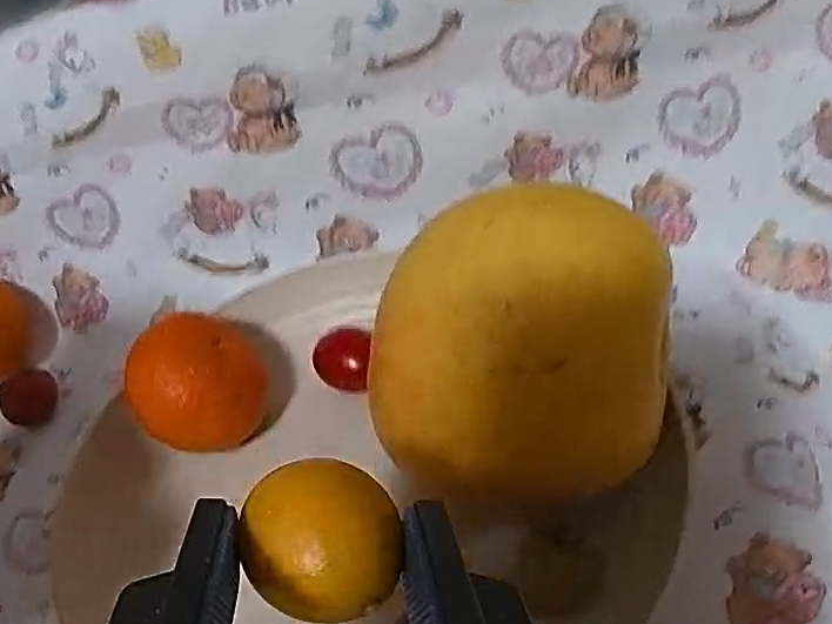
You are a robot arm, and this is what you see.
To put a marker next to the big yellow fruit at (518,339) on the side farthest from the small orange at (192,370), should it go on the right or left of the big yellow fruit at (518,339) in the photo?
right

Sweeping your eyes across this photo in one direction, from which side, right or left, should you start so that the big yellow fruit at (518,339) is seen before the small orange at (192,370)?
right

Would the big yellow fruit at (518,339) need a longer hook than the small orange at (192,370) to pull it in to the camera?
no

